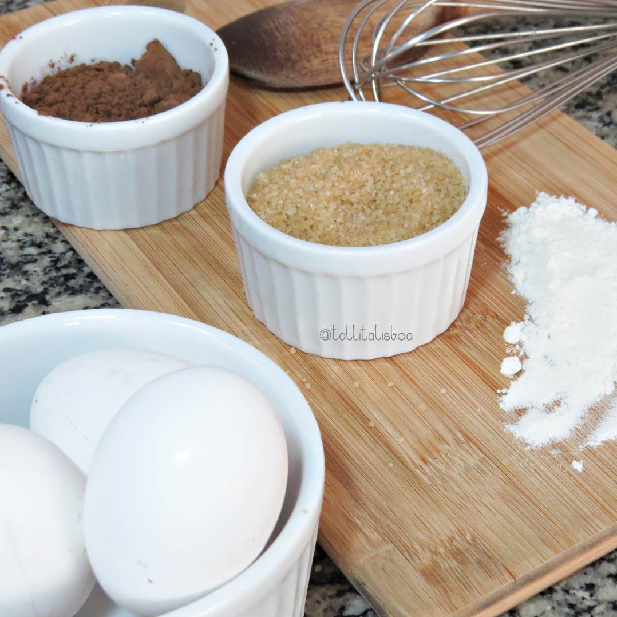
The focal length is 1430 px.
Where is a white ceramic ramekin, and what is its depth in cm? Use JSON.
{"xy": [347, 274], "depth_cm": 39.2}
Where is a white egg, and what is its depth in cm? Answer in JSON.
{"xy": [185, 490], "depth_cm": 30.4}
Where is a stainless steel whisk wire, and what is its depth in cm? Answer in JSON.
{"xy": [494, 7], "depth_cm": 49.5}
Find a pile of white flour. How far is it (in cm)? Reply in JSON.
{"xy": [601, 325], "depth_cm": 41.5}
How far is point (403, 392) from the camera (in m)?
0.404
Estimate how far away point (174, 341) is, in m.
0.354
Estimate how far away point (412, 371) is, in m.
0.410
